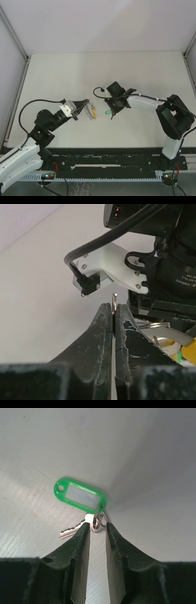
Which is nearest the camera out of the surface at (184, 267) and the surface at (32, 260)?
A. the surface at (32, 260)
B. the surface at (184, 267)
B
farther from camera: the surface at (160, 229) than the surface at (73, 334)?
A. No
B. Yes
A
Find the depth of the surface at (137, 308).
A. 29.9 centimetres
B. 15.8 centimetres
A
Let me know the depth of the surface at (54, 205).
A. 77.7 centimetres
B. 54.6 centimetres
A
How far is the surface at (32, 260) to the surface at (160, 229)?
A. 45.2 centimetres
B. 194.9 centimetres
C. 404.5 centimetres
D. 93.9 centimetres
A
